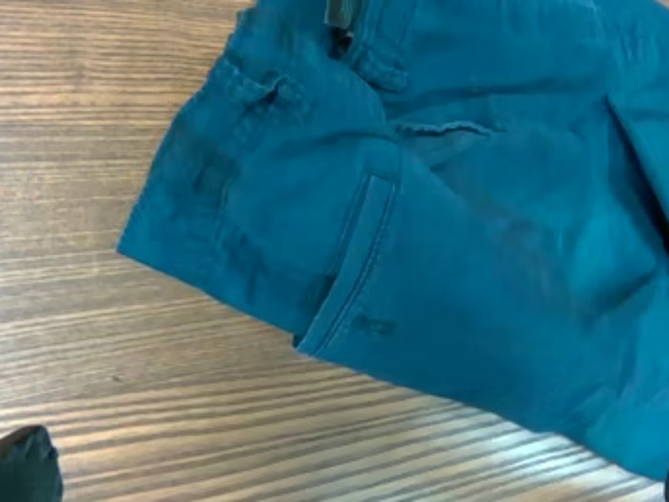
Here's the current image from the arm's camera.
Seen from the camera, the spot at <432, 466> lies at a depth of 0.357 metres.
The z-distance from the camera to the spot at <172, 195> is 0.270 metres.
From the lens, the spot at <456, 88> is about 0.345 metres away.
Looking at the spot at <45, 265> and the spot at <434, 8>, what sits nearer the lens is the spot at <45, 265>.
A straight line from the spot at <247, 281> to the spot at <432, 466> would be 0.158 metres long.
